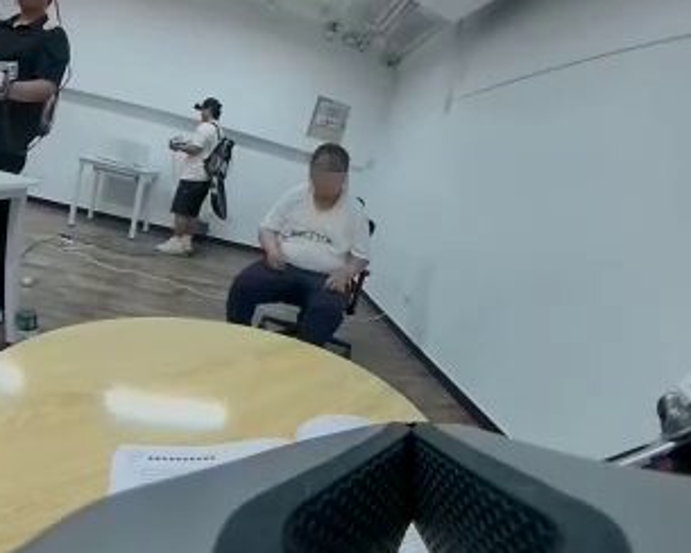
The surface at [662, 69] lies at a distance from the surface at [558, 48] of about 2.7 feet.
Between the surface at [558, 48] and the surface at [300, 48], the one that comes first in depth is the surface at [558, 48].
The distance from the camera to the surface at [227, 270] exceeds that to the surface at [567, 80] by 6.3 feet.
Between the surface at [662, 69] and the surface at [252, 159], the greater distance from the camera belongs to the surface at [252, 159].
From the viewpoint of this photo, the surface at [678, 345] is 2.9 feet away.
